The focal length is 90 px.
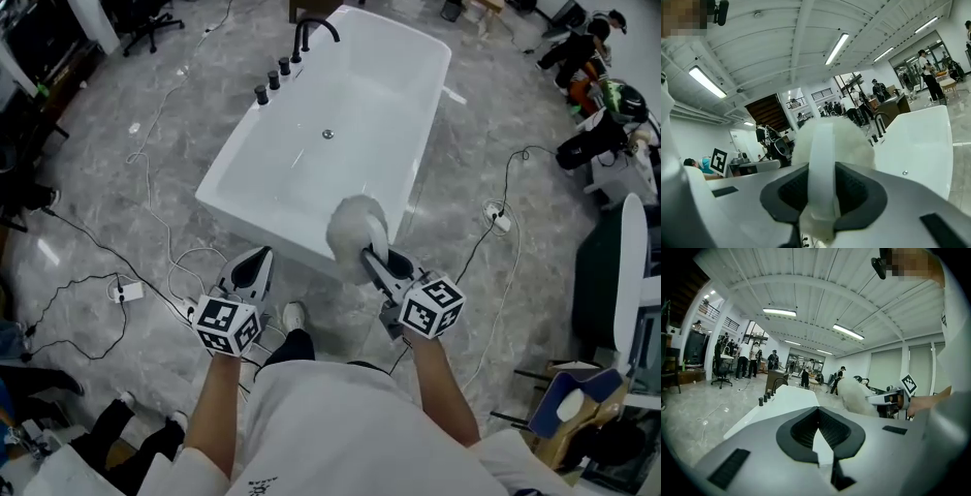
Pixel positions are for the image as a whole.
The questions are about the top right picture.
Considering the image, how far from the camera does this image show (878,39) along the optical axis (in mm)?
2163

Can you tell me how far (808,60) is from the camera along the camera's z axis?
2.506 metres

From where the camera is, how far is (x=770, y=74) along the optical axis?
2.164 meters

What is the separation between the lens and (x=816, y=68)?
3090 mm

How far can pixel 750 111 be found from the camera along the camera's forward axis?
3.299 metres

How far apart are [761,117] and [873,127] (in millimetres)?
4308

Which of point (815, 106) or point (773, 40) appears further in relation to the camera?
point (815, 106)

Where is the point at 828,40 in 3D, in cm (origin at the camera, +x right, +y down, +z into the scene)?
(27.4, -222.5, 187.3)

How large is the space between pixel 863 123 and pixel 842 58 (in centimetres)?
274.6

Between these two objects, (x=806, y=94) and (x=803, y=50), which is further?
(x=806, y=94)

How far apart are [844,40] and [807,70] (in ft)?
5.706

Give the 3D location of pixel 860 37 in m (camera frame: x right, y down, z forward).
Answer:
(1.252, -2.571, 1.847)

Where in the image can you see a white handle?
[821,164]

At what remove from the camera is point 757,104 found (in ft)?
10.830

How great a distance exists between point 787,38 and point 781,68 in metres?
1.016

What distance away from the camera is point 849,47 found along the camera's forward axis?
235.6 cm

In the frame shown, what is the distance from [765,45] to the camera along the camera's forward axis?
54.85 inches

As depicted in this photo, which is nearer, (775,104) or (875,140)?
(875,140)
